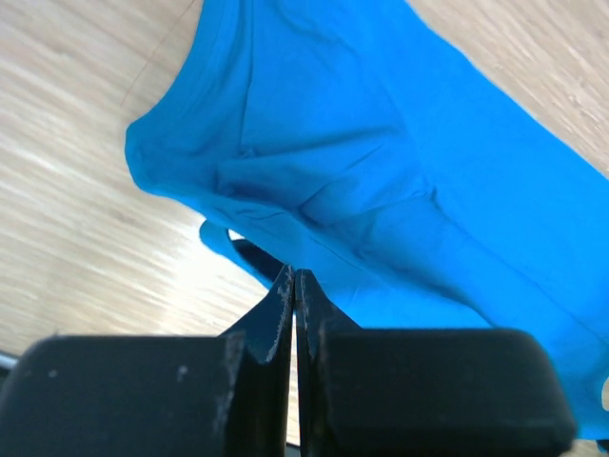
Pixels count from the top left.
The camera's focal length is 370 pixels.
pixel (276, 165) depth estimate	30.5 cm
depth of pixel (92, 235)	30.0 cm
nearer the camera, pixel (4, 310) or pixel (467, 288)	pixel (4, 310)
